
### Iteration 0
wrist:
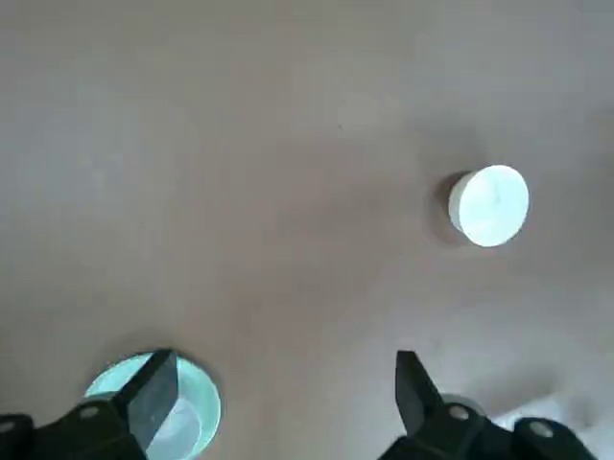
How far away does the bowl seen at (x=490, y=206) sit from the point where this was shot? 22.5 inches
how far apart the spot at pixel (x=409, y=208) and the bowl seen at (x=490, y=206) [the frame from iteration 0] 5.1 inches

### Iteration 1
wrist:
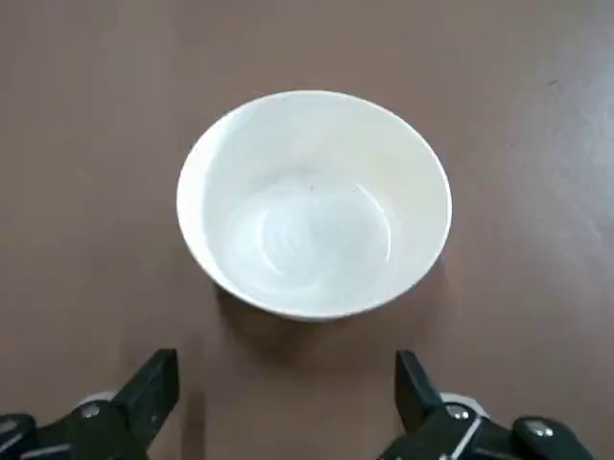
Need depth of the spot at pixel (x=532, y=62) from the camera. 10.7 inches

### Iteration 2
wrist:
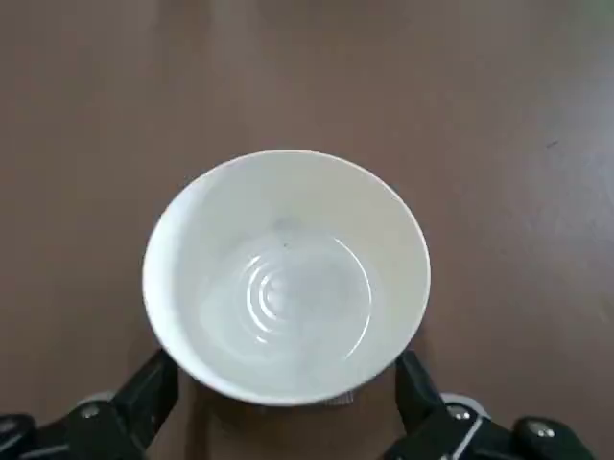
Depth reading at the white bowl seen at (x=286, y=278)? 6.9 inches
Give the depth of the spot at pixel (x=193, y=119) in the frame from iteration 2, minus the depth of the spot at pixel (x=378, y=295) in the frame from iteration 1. 3.8 inches
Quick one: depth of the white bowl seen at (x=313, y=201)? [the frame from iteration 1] 7.8 inches
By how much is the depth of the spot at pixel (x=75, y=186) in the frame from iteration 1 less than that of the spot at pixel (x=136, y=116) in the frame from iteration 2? 1.7 inches
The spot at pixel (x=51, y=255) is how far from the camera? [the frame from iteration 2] 7.9 inches
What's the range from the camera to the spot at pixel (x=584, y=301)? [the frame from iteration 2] 7.7 inches
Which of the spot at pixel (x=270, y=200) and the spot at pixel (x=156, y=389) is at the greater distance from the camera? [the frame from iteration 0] the spot at pixel (x=270, y=200)
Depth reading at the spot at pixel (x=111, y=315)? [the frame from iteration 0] 19.1 inches
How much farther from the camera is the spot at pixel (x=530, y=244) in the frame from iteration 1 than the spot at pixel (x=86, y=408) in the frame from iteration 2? 4.2 inches
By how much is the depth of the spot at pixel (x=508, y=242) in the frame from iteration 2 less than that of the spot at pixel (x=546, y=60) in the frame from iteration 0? 13.7 inches
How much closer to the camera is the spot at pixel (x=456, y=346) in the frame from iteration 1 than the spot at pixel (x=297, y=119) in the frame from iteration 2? 3.1 inches
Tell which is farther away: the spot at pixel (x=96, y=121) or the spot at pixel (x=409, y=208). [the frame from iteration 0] the spot at pixel (x=409, y=208)
